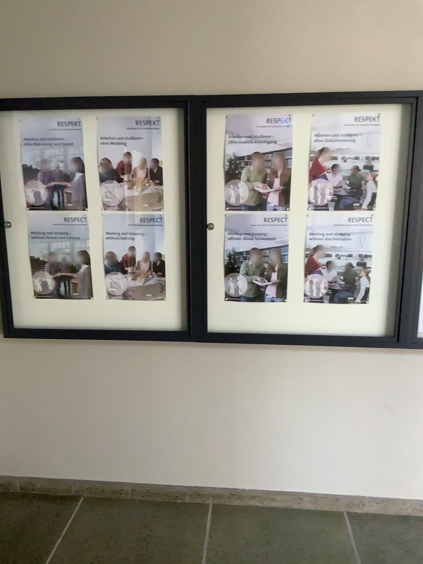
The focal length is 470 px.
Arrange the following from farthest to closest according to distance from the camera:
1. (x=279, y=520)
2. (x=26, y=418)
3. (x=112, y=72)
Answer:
(x=26, y=418) → (x=279, y=520) → (x=112, y=72)

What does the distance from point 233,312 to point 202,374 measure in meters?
0.36

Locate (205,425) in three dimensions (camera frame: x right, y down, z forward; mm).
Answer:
(-29, 763, 2389)

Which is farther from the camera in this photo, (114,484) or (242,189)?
(114,484)

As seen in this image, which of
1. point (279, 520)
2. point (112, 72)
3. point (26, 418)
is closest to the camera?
point (112, 72)

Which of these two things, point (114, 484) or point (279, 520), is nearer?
point (279, 520)

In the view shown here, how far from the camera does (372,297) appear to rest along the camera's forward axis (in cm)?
219

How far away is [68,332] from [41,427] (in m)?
0.57

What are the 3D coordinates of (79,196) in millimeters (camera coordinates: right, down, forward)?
(-620, -376, 2209)

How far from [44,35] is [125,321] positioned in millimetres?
1363

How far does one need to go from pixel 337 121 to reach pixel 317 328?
37.4 inches

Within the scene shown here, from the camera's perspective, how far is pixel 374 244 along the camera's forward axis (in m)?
2.14

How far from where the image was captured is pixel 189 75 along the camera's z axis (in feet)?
6.77

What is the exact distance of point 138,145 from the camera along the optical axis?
2.14m

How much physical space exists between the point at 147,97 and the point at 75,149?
417mm

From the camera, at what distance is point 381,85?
2012 mm

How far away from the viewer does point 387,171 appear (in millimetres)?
2066

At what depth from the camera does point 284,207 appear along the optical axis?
2.14 meters

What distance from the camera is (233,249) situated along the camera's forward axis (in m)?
2.19

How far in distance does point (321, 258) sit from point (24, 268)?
1440mm

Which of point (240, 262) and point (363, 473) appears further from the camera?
point (363, 473)

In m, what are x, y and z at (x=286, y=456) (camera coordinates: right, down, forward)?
(0.39, 0.92, 2.38)

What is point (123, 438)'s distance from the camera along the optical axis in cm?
244
